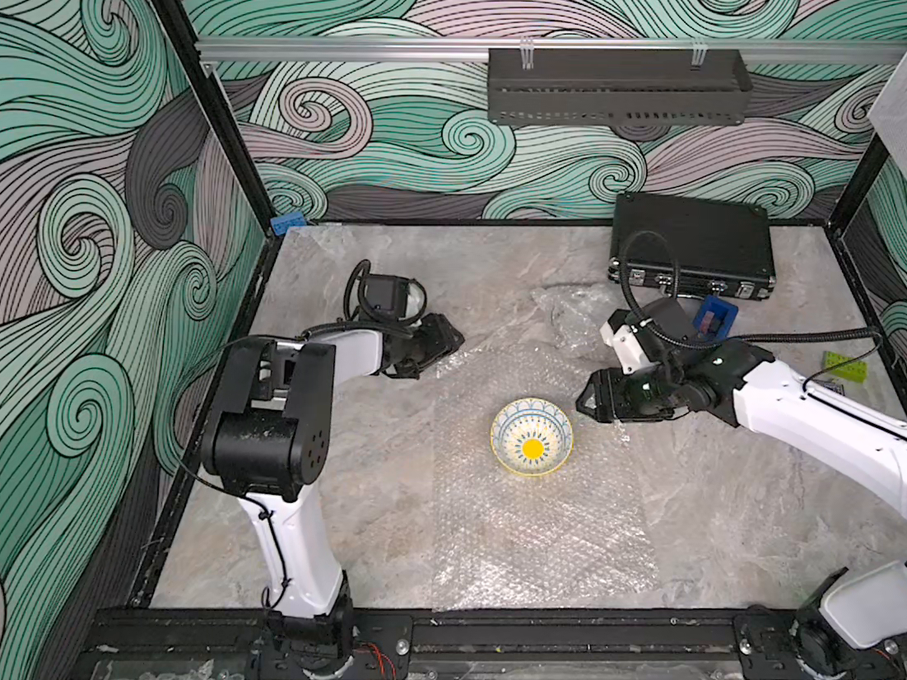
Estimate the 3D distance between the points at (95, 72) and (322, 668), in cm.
79.7
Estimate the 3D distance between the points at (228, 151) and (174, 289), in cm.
29.4
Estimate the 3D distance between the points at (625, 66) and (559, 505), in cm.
69.2
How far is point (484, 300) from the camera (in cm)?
112.0
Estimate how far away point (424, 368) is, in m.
0.936
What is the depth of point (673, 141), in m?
1.147
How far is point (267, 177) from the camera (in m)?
1.199
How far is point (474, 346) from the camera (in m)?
1.046
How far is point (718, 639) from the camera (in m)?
0.775
